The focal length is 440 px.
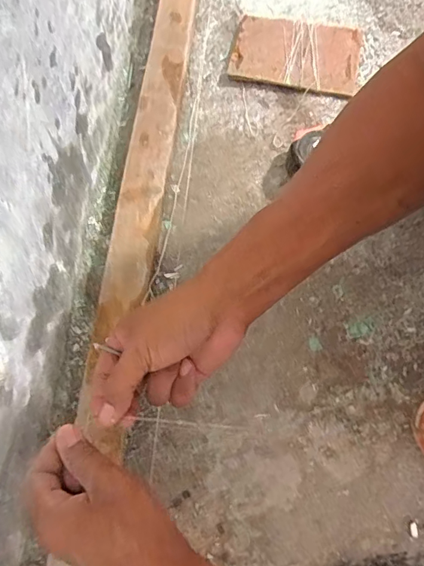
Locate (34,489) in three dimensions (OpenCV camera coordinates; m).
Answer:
(-0.128, 0.149, 0.317)

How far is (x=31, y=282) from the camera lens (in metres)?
0.421

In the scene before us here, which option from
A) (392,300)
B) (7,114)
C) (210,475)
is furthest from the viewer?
(392,300)

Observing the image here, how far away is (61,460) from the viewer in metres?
0.336

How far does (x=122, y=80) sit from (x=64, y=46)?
187 millimetres

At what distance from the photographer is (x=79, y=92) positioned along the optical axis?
0.500 meters

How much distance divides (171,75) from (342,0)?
31.0cm

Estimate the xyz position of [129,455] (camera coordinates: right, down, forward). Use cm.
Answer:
(-8.8, 18.3, 46.6)

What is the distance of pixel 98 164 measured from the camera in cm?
58.1

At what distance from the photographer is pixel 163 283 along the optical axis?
533 millimetres

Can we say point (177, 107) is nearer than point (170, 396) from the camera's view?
No

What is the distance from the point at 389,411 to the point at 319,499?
120 millimetres

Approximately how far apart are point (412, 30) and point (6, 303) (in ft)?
2.238

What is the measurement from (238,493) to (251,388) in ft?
0.356

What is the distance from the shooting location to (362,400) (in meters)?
0.482

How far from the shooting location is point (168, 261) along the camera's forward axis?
0.542 m

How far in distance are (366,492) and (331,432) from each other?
0.222 ft

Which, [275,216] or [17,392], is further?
[17,392]

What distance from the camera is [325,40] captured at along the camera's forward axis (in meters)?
0.647

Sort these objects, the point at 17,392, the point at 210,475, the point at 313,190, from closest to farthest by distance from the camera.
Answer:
the point at 313,190, the point at 17,392, the point at 210,475

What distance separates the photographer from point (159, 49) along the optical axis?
1.994 feet

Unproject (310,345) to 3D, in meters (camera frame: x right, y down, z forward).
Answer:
(0.114, 0.072, 0.506)

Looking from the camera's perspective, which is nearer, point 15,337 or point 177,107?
point 15,337
